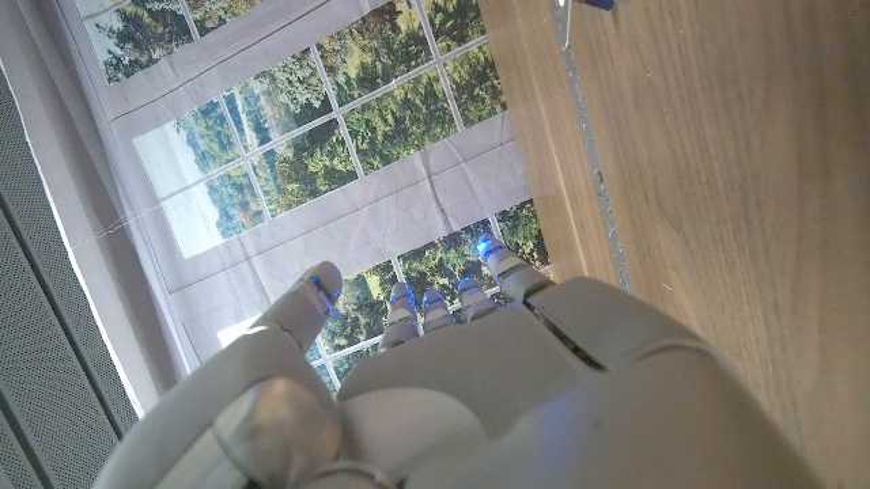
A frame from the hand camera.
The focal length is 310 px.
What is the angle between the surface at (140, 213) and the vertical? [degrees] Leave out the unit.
2
